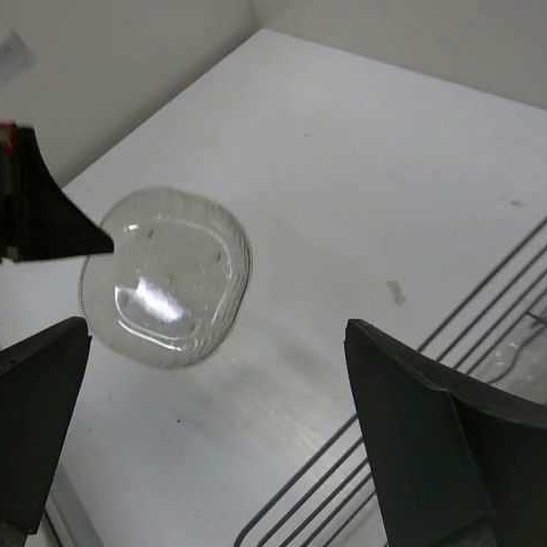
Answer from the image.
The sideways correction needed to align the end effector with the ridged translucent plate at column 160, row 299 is 2.1 inches to the left.
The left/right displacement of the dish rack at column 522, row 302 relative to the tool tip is 11.1 inches to the right.
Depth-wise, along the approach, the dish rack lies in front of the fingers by 6.7 inches.
